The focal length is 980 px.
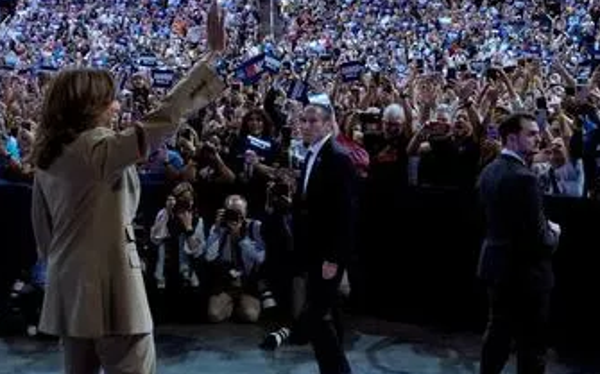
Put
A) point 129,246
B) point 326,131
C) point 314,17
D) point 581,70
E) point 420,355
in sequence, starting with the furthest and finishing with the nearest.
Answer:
point 314,17
point 581,70
point 420,355
point 326,131
point 129,246

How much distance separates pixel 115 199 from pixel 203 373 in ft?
13.4

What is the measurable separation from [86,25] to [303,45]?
236 inches

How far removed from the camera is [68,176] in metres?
3.20

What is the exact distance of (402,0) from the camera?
27122 millimetres

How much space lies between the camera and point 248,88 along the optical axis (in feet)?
46.6

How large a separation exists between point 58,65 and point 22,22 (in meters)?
6.07

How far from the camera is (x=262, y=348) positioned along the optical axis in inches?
305

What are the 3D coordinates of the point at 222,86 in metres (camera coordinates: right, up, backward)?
(-0.25, 0.33, -3.22)

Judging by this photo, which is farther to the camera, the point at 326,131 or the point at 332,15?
the point at 332,15

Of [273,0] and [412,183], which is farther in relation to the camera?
[273,0]

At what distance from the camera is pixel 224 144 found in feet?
33.5

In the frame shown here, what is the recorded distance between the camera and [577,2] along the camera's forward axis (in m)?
25.9

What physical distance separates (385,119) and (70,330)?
5.86m

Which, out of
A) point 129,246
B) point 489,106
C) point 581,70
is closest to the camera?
point 129,246

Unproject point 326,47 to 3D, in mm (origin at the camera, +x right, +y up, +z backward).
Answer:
(638, 3335, -23667)

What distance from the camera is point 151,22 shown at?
26318 mm

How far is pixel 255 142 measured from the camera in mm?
8412

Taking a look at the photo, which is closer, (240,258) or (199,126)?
(240,258)

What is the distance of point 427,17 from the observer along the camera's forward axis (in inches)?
1009

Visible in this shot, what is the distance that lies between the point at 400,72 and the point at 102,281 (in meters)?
17.0

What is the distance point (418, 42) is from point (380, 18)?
2573 mm

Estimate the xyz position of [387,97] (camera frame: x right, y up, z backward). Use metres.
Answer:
(0.97, 0.99, -10.94)
